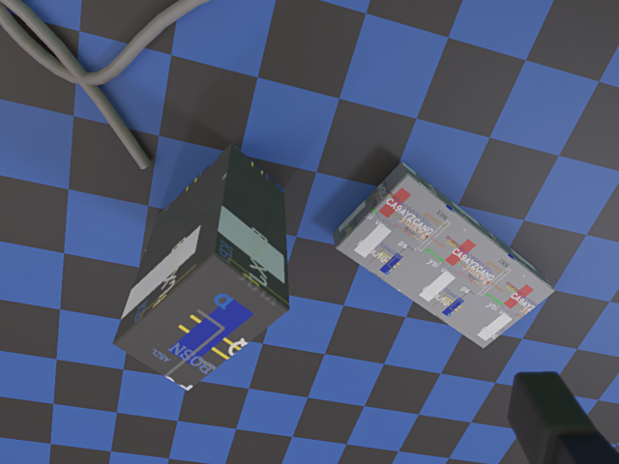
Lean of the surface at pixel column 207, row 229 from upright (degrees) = 0
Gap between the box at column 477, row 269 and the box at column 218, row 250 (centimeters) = 4.1
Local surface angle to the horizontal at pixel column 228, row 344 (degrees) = 0
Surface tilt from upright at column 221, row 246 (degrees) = 0
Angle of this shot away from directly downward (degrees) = 31
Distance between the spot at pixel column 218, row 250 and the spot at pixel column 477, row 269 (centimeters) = 18.3
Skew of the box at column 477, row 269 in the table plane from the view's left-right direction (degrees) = 40
